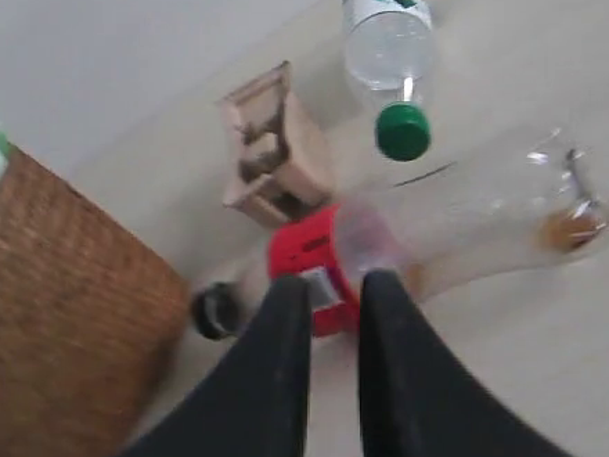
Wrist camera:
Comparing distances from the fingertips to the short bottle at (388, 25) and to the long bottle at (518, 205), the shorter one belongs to the long bottle.
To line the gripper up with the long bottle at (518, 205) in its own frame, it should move 98 mm to the right and 84 mm down.
